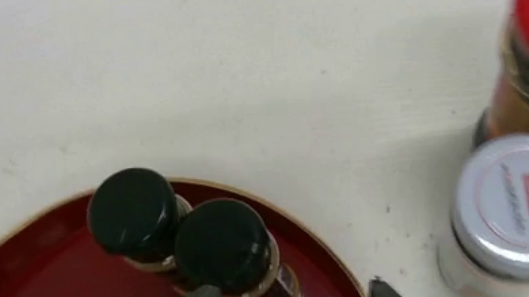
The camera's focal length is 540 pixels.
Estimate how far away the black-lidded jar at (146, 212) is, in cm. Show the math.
Actual size: about 3.9 cm
Edge pixels: (127, 260), (161, 177)
Size in pixels = sqrt((161 - 127)^2 + (260 - 177)^2) = 90 px
Depth = focal length * actual size / size in pixels = 540 * 3.9 / 90 = 23.4 cm
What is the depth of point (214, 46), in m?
0.39
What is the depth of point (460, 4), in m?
0.37
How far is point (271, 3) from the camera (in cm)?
39.9
